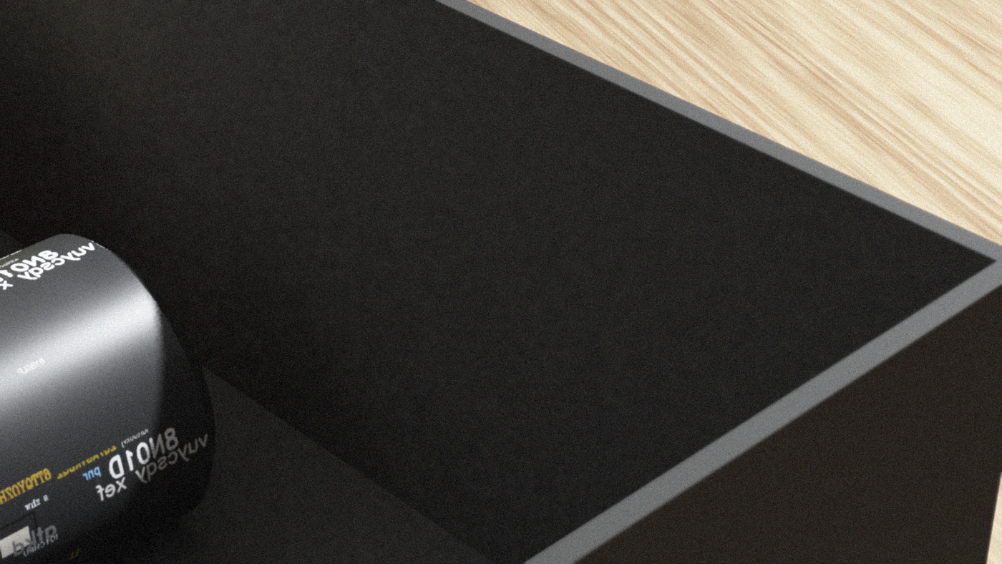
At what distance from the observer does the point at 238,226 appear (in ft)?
2.11

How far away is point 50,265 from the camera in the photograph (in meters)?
0.58

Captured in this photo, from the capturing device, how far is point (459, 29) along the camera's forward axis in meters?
0.53

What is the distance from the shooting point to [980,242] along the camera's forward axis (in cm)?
44.0

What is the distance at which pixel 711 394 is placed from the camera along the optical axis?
51.4cm

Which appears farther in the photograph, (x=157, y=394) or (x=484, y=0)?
(x=484, y=0)

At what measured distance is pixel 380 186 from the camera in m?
0.58

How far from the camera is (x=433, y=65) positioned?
1.784 ft

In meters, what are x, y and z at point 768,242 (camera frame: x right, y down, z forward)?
(0.059, -0.009, 0.480)

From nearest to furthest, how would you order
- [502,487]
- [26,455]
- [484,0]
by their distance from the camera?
[26,455]
[502,487]
[484,0]

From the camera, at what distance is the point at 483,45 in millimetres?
526

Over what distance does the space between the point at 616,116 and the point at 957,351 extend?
0.365ft

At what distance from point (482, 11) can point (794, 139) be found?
0.32 metres

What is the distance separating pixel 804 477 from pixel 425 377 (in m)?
0.21

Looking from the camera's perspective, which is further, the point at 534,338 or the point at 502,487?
the point at 502,487

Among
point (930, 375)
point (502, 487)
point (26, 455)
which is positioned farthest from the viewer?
point (502, 487)

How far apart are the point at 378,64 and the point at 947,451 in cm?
19.4

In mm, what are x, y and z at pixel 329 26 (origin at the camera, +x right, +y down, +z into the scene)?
(-45, -67, 570)

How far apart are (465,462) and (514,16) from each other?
0.35m

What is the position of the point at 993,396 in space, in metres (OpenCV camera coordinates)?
(0.101, 0.024, 0.445)

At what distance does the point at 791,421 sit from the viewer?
389mm

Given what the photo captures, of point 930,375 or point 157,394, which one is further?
point 157,394

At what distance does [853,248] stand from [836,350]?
2.7 cm
